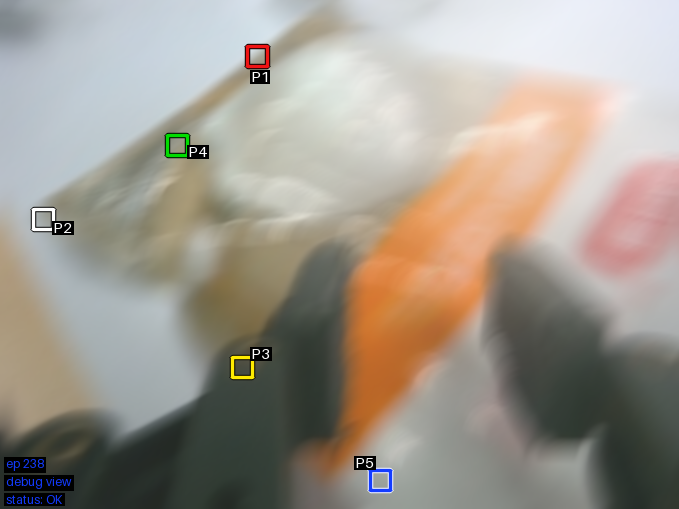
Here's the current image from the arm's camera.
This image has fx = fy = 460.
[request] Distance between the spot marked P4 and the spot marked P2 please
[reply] 6.5 centimetres
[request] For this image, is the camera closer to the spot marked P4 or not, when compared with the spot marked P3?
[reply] no
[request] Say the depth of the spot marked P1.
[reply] 22.2 centimetres
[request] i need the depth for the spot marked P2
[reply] 19.1 centimetres
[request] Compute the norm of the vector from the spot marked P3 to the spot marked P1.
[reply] 19.0 centimetres
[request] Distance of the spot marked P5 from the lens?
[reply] 14.5 centimetres
